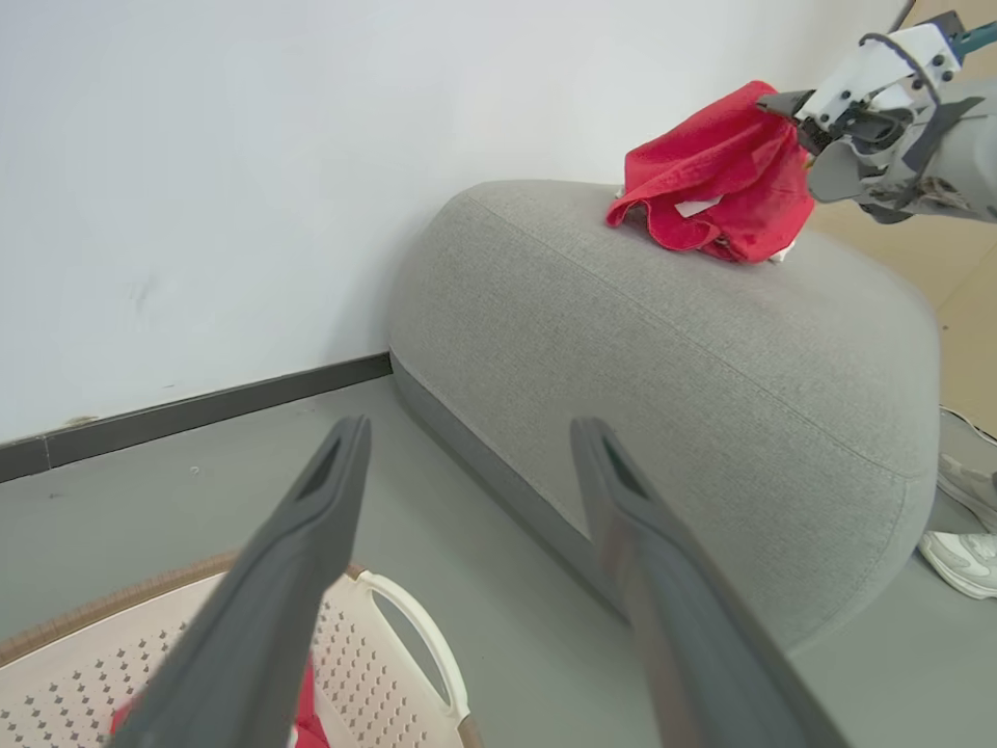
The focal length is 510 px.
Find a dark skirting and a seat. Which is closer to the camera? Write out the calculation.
Dark skirting: at (129, 432), depth ≈ 52.0 cm
Seat: at (699, 353), depth ≈ 40.3 cm
Compare the depths: 40.3 < 52.0
Answer: seat
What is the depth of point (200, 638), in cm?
5.9
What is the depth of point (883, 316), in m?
0.549
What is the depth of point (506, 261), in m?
0.494
